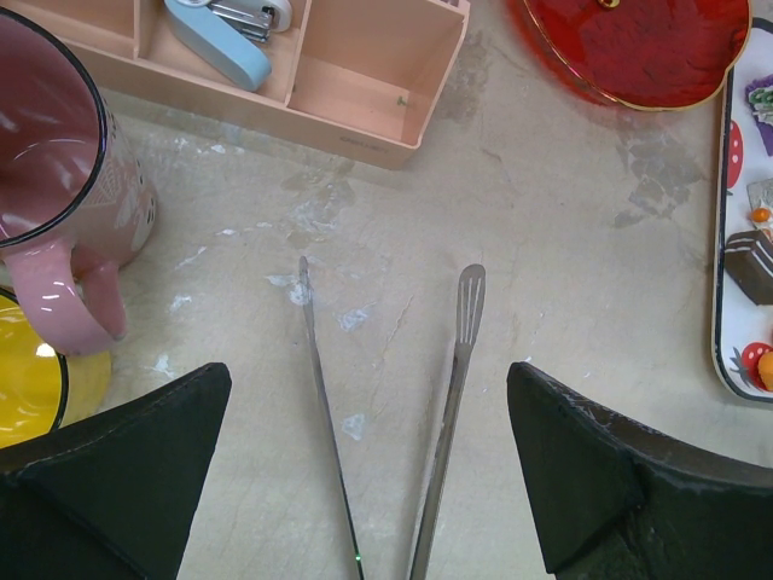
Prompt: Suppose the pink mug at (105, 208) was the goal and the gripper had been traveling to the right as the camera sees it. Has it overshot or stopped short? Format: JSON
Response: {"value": "overshot"}

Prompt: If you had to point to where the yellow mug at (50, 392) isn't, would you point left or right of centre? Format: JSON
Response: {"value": "right"}

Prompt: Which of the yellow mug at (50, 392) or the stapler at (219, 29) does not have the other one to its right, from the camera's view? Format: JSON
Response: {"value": "the stapler"}

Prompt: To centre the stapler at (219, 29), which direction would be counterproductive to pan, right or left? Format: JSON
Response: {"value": "right"}

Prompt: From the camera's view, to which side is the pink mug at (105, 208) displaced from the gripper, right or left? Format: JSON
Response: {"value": "left"}

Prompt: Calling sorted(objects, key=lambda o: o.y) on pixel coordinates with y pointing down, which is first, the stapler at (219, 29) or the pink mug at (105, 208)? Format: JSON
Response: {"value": "the stapler"}

